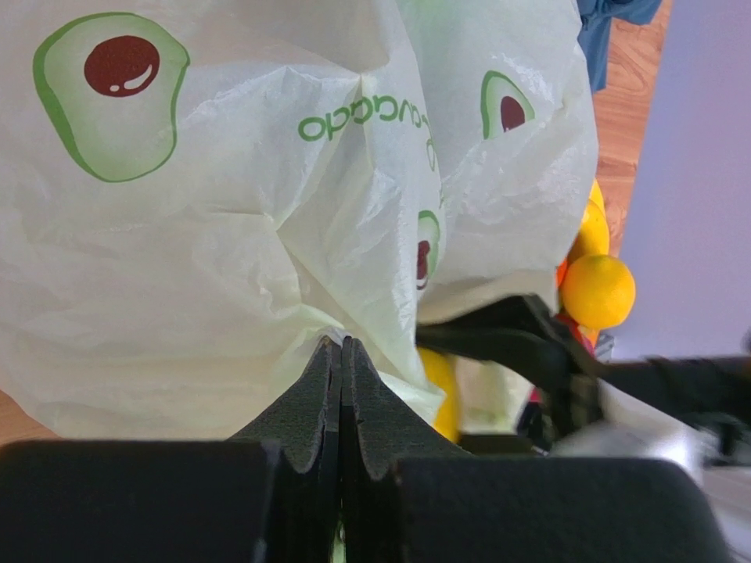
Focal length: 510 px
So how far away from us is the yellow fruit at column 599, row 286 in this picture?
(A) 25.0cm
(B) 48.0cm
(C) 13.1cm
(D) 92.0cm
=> (B)
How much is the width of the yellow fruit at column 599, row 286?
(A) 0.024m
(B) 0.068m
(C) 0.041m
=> (B)
